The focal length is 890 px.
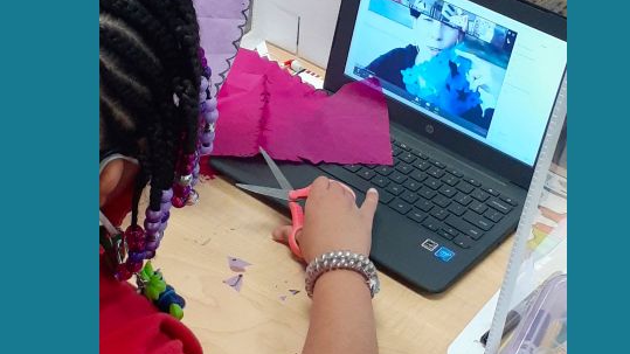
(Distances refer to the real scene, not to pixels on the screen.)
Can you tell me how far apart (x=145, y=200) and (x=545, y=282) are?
1.26 ft

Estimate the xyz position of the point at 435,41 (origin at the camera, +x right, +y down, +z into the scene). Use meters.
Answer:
(0.16, -0.18, 1.17)

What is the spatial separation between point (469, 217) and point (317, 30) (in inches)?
17.4

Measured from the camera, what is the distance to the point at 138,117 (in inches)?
26.4

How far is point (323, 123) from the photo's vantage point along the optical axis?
1.22m

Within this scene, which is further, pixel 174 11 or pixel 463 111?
pixel 463 111

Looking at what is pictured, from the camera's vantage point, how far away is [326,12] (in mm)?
1363

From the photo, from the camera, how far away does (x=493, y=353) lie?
0.89 m

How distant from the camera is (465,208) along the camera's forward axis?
3.65ft

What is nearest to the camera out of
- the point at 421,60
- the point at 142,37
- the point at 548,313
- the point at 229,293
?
the point at 142,37

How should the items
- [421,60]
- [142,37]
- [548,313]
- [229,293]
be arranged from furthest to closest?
[421,60] > [229,293] > [548,313] > [142,37]

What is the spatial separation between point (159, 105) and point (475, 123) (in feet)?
1.91

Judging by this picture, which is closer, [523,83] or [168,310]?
[168,310]

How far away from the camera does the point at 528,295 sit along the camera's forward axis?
863mm

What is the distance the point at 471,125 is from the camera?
3.86 ft

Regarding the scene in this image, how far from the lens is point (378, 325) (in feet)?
3.23

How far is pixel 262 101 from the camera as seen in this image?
1227mm

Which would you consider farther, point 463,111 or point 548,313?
point 463,111

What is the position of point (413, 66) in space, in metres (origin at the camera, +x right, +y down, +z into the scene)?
(0.13, -0.15, 1.21)

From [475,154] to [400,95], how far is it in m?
0.14

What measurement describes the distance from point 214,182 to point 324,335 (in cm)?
34

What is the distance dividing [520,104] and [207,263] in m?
0.44

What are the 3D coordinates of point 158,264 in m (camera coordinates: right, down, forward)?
(-0.18, 0.10, 1.04)
